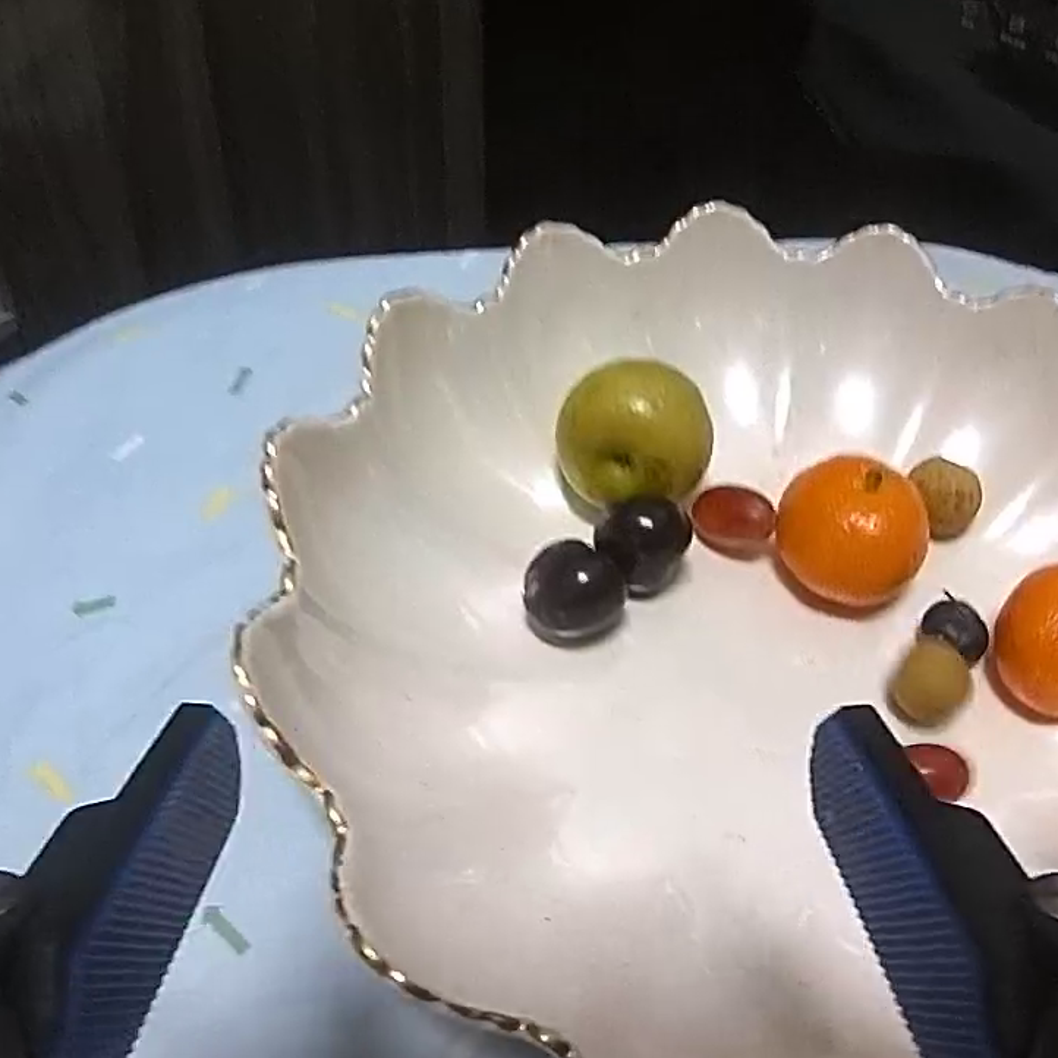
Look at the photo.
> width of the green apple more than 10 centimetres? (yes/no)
No.
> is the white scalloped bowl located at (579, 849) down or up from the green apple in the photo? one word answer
down
